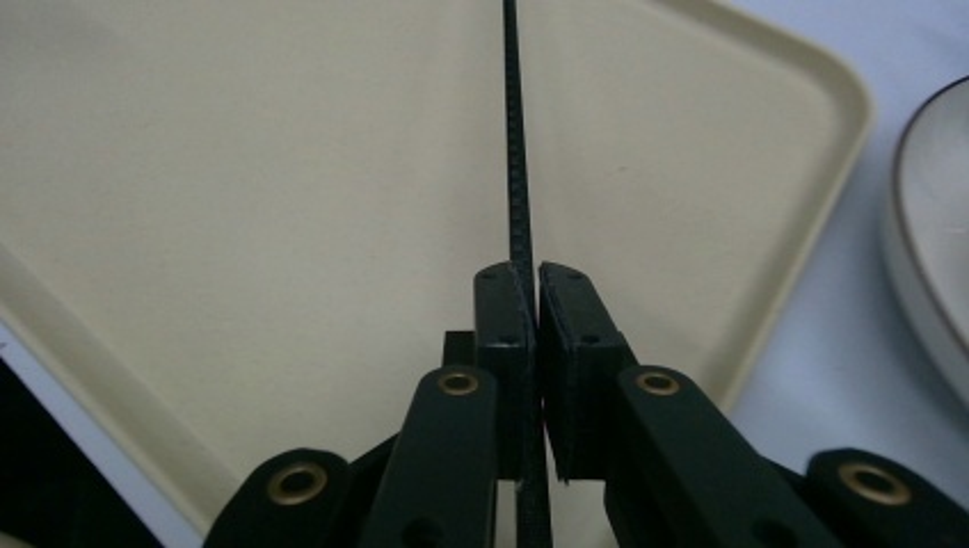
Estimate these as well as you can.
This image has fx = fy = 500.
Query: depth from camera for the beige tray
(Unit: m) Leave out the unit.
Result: 0.161
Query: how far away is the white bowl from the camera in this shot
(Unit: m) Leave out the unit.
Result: 0.152
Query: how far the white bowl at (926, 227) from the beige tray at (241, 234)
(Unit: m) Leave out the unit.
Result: 0.215
